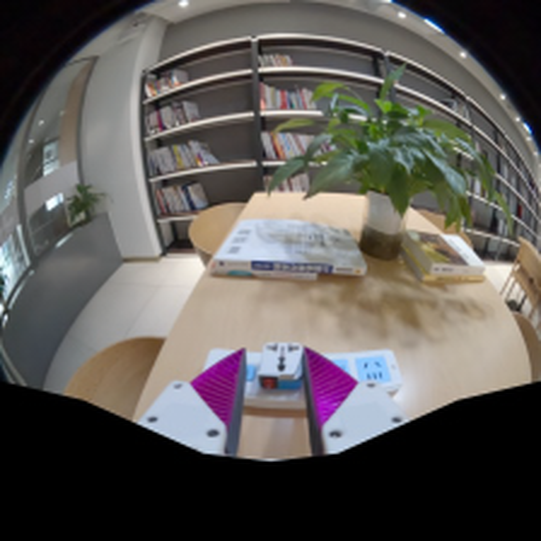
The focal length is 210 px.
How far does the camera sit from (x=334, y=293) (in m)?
0.315

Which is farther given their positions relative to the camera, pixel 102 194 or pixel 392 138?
pixel 102 194

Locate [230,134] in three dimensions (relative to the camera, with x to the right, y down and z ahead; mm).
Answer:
(-361, -1213, 1582)

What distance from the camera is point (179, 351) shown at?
0.237m

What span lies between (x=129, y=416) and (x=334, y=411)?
36.8cm

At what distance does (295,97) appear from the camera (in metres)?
1.234

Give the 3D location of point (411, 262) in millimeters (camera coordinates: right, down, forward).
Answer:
(287, -16, 361)

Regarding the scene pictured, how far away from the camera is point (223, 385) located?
0.102 meters

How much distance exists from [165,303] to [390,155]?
1.609 metres

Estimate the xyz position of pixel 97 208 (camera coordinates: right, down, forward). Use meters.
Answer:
(-1.909, -0.671, 1.642)

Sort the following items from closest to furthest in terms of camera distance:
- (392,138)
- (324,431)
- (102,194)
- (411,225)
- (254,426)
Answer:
(324,431), (254,426), (392,138), (411,225), (102,194)

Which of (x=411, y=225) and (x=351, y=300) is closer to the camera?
(x=351, y=300)

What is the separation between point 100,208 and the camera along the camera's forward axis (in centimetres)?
164.8

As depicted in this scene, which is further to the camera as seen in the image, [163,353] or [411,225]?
[411,225]

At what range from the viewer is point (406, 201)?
22.2 cm

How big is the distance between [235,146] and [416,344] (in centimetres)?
194.2

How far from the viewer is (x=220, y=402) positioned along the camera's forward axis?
86 mm

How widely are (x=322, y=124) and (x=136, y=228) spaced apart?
199.6 centimetres

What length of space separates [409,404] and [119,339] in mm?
1572

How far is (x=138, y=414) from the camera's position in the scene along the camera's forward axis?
154 mm

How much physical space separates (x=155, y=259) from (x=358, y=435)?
89.69 inches

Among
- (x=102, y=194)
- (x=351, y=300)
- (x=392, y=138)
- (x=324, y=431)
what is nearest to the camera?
(x=324, y=431)

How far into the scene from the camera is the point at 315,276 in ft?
1.120
